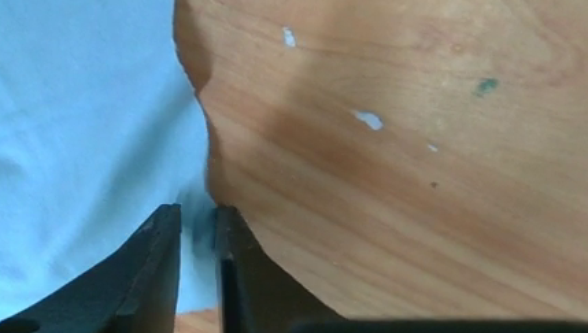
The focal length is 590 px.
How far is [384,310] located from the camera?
0.515 feet

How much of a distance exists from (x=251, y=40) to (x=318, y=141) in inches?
1.13

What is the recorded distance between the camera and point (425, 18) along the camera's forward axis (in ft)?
0.422

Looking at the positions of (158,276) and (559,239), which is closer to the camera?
(158,276)

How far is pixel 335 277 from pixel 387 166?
0.033 metres

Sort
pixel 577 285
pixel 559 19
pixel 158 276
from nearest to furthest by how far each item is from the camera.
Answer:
pixel 158 276 < pixel 559 19 < pixel 577 285

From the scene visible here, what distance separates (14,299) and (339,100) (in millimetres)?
111

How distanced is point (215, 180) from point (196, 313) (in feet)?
0.136

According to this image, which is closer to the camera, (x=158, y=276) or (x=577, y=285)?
(x=158, y=276)

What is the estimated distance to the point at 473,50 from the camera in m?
0.130

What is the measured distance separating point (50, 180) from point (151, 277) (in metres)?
0.069

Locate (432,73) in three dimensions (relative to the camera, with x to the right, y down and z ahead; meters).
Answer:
(0.030, -0.021, 0.133)

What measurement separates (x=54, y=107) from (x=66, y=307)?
76 millimetres

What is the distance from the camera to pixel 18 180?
0.496 ft

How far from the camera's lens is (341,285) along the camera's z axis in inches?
6.12

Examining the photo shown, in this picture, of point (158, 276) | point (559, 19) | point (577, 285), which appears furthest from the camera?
point (577, 285)

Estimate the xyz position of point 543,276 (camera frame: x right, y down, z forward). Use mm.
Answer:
(59, 26, 149)

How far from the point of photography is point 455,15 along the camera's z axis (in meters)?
0.128

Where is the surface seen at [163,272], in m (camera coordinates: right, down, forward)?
(-0.026, 0.021, 0.113)

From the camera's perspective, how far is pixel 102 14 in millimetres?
133

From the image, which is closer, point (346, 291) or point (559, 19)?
point (559, 19)

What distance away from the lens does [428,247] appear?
0.489 feet

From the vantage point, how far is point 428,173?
0.142m
